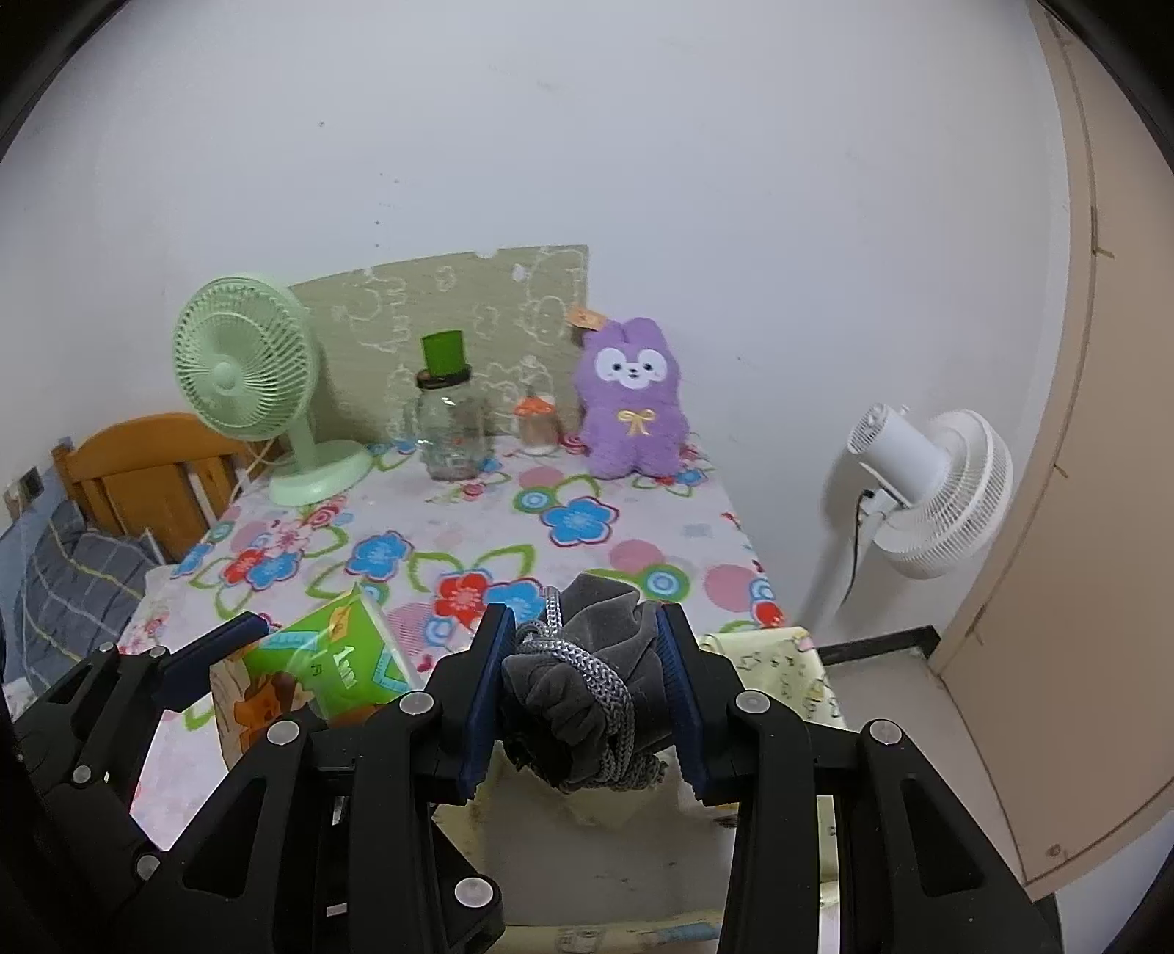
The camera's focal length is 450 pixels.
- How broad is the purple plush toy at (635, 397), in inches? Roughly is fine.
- about 5 in
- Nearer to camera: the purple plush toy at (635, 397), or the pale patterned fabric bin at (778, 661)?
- the pale patterned fabric bin
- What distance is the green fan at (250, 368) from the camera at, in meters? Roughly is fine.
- about 0.39 m
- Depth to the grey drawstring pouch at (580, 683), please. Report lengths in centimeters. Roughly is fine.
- about 9 cm
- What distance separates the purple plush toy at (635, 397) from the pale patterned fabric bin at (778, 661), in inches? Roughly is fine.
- about 15 in
